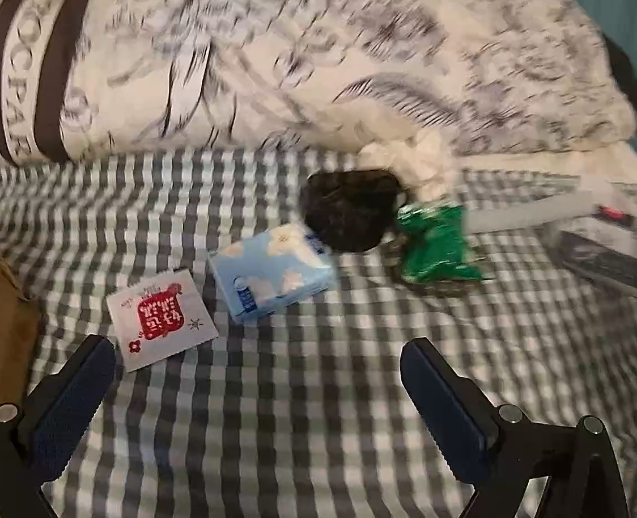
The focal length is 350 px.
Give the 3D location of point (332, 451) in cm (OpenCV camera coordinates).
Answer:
(1.2, 10.4, 17.0)

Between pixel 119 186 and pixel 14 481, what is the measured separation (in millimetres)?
281

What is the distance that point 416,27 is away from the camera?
287 mm

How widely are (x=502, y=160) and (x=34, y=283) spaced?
1.521 ft

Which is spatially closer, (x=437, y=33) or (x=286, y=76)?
(x=286, y=76)

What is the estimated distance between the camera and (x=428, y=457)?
0.170m

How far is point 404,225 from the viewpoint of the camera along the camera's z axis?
25.8cm

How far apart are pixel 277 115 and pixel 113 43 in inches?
7.14

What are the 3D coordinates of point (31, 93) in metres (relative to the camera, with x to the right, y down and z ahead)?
(-0.277, -0.164, 0.228)

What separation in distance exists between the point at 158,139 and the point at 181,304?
0.156 meters

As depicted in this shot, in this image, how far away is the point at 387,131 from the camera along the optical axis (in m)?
0.303

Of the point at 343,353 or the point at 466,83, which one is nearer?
the point at 343,353

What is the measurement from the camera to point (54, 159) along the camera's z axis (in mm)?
266

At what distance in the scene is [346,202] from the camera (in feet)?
0.791

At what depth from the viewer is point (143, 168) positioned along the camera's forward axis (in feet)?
0.912

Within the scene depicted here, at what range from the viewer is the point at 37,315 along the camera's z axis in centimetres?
18.5

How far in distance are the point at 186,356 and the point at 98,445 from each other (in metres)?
0.079

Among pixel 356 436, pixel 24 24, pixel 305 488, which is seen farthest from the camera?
pixel 24 24

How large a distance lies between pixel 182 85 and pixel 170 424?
0.845 ft

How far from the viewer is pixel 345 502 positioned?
0.496 feet

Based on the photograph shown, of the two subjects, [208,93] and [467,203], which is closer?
[208,93]

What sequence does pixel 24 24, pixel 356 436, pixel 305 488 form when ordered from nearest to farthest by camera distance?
pixel 305 488 → pixel 356 436 → pixel 24 24

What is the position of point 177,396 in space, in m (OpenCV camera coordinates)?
(-0.078, 0.080, 0.178)
